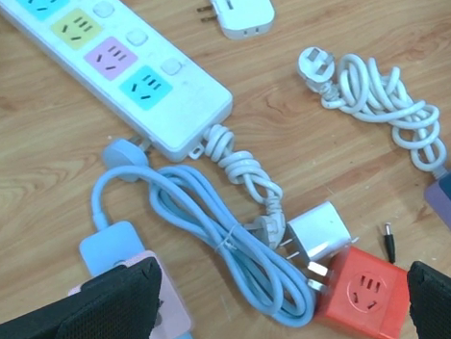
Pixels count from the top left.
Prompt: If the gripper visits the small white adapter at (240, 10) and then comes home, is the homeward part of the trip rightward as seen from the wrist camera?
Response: Yes

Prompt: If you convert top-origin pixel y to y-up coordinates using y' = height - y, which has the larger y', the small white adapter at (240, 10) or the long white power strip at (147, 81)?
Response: The small white adapter

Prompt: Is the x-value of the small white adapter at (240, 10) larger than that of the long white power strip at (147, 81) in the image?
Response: Yes

